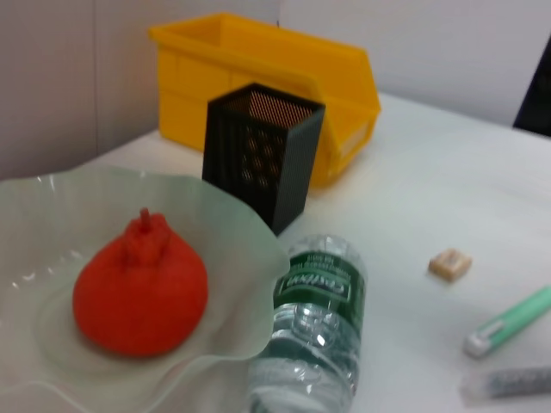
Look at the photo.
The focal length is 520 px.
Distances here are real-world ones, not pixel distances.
**The spot at pixel (358, 261) and the spot at pixel (492, 111): distance?**
56.8 cm

**Please tell me the depth of the spot at pixel (89, 15) as seen from the camera.**
50.3 cm

**Depth reading at the spot at pixel (312, 194)?**
52.4 cm

**How far back from the lens is the spot at pixel (529, 15)?**
73.4 cm

**Which is nearer to us in this shot, the spot at pixel (120, 160) or the spot at pixel (358, 261)?**
the spot at pixel (358, 261)

